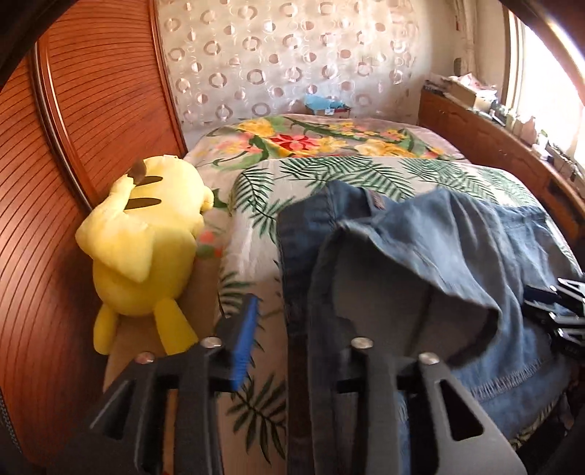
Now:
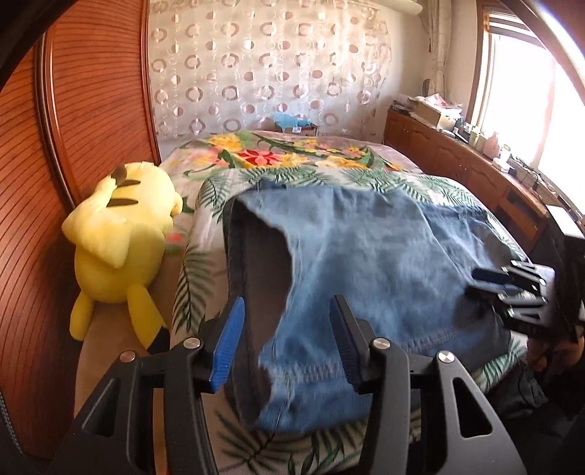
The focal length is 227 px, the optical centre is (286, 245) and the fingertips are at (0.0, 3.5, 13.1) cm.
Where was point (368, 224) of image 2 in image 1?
[456, 236]
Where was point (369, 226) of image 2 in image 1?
[456, 238]
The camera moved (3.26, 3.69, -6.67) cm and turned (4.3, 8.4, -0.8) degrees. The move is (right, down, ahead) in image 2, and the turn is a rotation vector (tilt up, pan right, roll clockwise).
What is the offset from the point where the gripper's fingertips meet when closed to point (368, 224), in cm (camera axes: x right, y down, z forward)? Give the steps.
Match in image 1: (456, 236)
Lens distortion: too large to triangulate
Depth ≈ 24.4 cm
Right of the camera ≈ 9.3 cm
Down from the camera ≈ -2.4 cm
From the fingertips = (right, down, depth) − fingertips = (9.3, -2.4, 24.4) − (0.0, 3.5, 13.1) = (9.3, -5.9, 11.3) cm
If I closed now, would that point be between the fingertips? no
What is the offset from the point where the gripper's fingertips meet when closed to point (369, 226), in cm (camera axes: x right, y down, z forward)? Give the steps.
Match in image 1: (456, 238)
Lens distortion: too large to triangulate
Depth ≈ 24.3 cm
Right of the camera ≈ 9.3 cm
Down from the camera ≈ -2.2 cm
From the fingertips = (right, down, depth) − fingertips = (9.3, -2.2, 24.3) − (0.0, 3.5, 13.1) = (9.3, -5.7, 11.2) cm
If I closed now, would that point be between the fingertips? no
